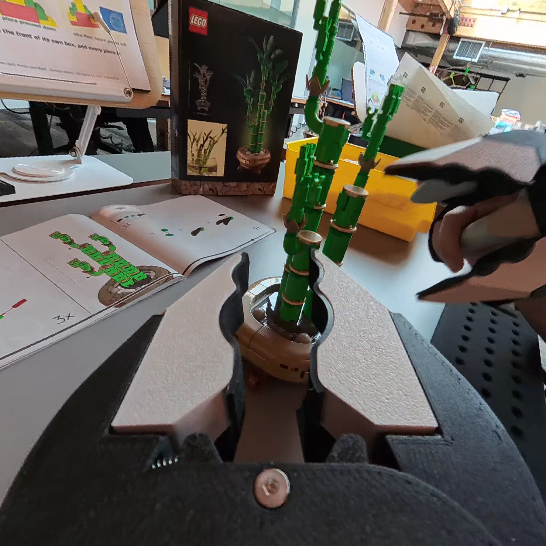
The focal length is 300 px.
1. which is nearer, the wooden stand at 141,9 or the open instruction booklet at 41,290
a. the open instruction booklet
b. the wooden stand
a
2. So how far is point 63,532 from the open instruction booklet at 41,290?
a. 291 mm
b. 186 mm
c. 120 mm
a
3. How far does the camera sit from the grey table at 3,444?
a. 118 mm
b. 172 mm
b
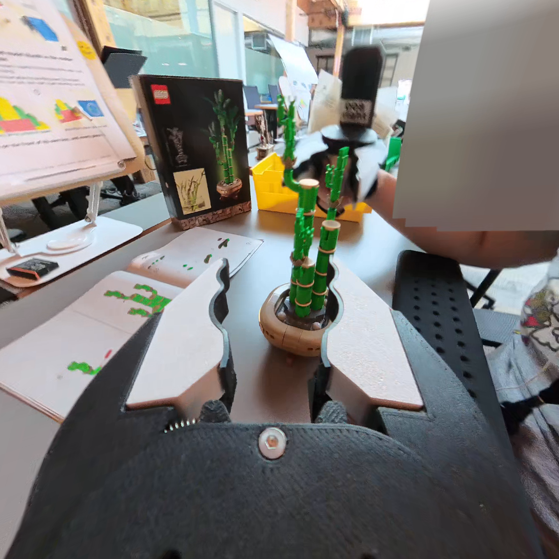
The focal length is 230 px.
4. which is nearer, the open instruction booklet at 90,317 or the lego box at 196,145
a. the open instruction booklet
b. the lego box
a
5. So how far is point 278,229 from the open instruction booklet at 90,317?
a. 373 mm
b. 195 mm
a
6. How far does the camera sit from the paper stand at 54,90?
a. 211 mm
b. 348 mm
b
